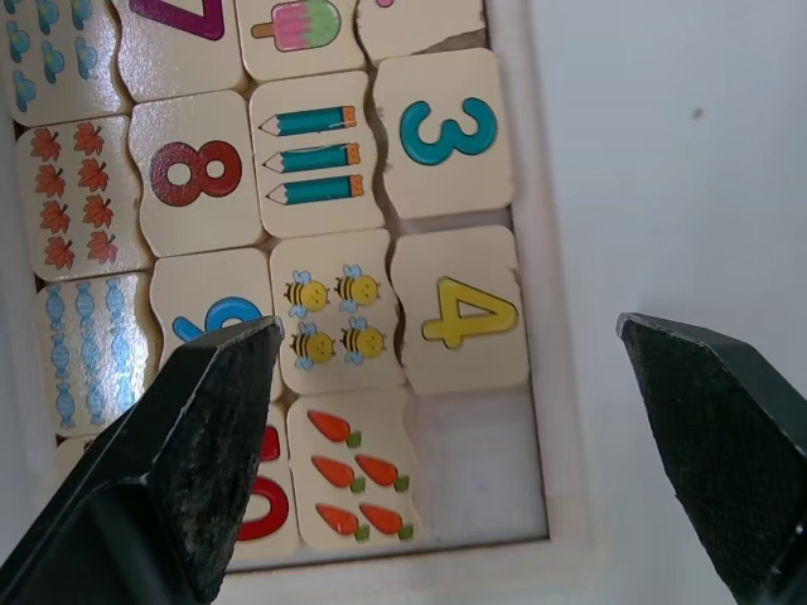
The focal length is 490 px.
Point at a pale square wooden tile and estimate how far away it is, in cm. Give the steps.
Position in the image: (203, 293)
Opposite edges: (154, 312), (271, 296)
Size in the image = sqrt((271 - 154)**2 + (312 - 296)**2) = 118 px
Real size ~ 2.7 cm
Depth = focal length * real size / size in the image = 490 * 2.7 / 118 = 11.2 cm
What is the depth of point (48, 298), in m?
0.113
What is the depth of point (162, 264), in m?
0.111
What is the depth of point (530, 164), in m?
0.108
